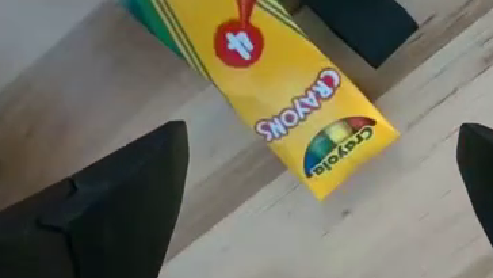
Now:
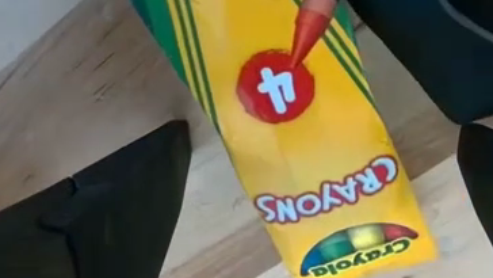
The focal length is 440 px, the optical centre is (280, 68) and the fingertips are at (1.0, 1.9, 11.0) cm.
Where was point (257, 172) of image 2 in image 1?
[249, 106]
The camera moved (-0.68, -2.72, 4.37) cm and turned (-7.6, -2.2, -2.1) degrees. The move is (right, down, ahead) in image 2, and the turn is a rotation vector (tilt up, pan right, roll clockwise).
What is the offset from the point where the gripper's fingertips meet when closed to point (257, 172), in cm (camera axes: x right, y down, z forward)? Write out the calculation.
Match in image 1: (249, 106)
Lens distortion: small
Corrected for the turn = (249, 106) rotated by (7.6, 2.2, 2.1) degrees = (266, 47)
Parallax in y = 47 - 172 = -125 px
Pixels from centre = 47 - 68 = -21 px
Depth = (focal length * move down - pixels from centre * move ahead) / parallax = (440 * (-2.72) - (-21) * 4.37) / (-125) = (-1196.8 - (-91.77)) / (-125) = -1105.03 / (-125) = 8.8 cm
Right of the camera = (x - centre x) * depth / focal length = (257 - 280) * 8.8 / 440 = -0.5 cm
Down from the camera = (y - centre y) * depth / focal length = (172 - 68) * 8.8 / 440 = 2.1 cm
Offset = (right, down, depth) - fingertips = (-0.5, 2.1, 8.8) - (1.0, 1.9, 11.0) = (-1.5, 0.2, -2.2) cm
Between the fingers? yes
